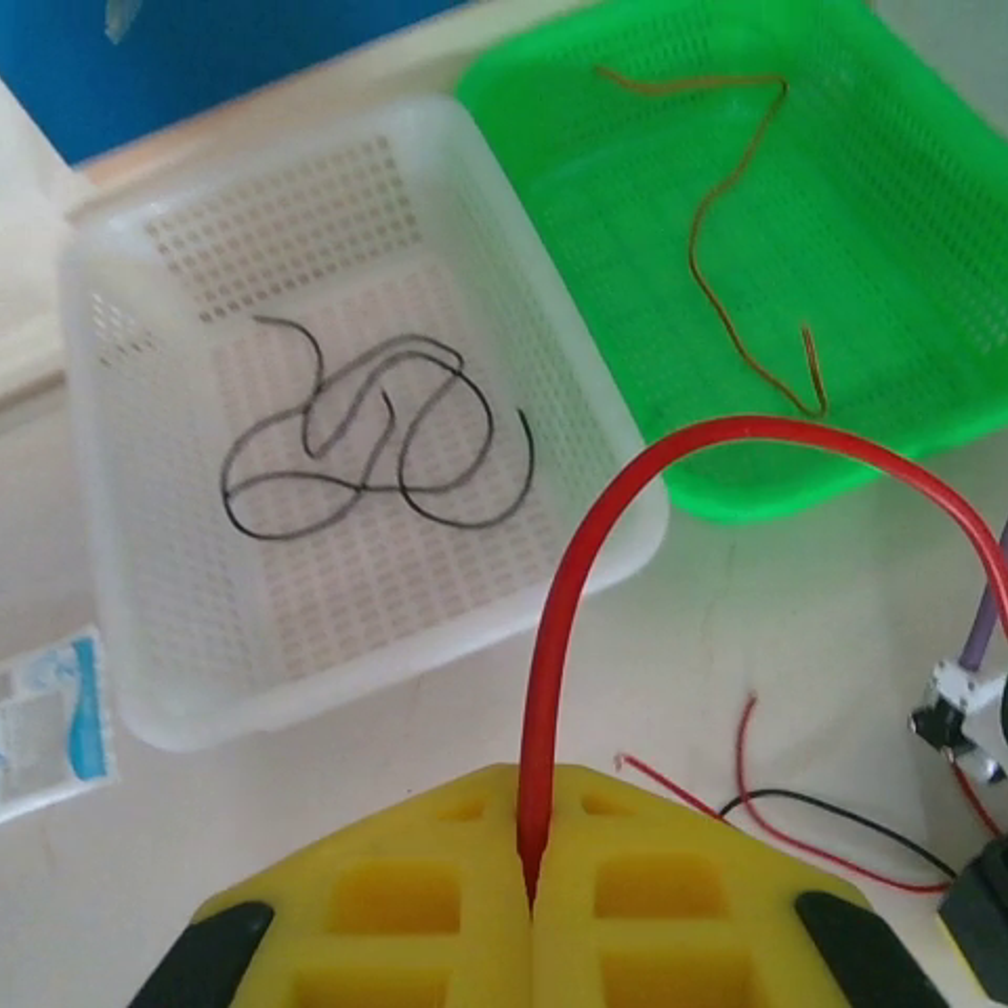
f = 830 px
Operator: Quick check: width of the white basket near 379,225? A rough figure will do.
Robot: 26 centimetres.
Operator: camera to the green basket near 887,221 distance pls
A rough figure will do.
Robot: 53 centimetres.
